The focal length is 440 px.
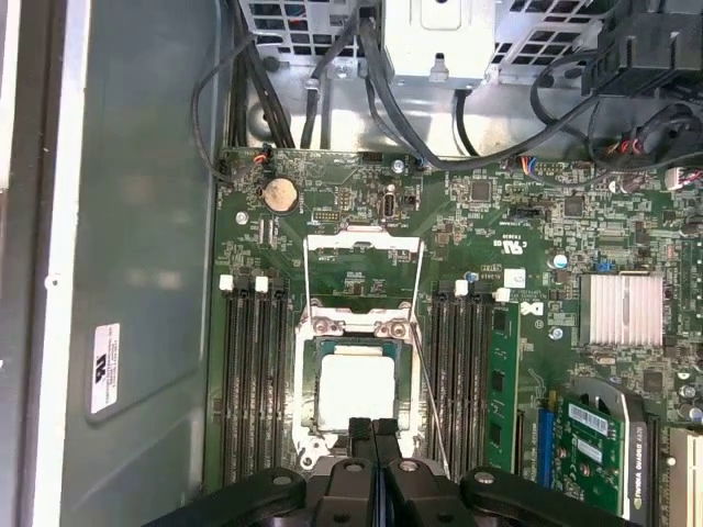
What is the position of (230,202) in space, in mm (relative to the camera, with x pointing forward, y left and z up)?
(268, 73, 41)

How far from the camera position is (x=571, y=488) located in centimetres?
22.9

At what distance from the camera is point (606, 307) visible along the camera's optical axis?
256 millimetres

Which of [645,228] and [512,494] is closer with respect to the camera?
[512,494]

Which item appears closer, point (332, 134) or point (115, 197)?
point (115, 197)

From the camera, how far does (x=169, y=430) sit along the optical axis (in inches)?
8.51

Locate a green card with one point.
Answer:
[599, 439]

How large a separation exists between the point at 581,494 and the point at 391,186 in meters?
0.19

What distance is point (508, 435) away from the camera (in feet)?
0.77

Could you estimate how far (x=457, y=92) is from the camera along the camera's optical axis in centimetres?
27.9

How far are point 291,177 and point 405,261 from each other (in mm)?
87

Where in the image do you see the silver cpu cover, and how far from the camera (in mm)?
[354, 326], 258 mm

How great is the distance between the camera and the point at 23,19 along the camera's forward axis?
0.388 ft

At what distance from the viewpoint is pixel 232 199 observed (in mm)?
268

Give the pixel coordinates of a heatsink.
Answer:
(621, 310)

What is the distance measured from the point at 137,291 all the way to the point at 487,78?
0.24 m

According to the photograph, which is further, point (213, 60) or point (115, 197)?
point (213, 60)

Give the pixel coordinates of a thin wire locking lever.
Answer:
(435,408)

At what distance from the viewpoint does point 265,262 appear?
26.7cm

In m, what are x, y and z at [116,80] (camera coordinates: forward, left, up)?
(0.149, 0.080, 0.065)

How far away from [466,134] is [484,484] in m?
0.22
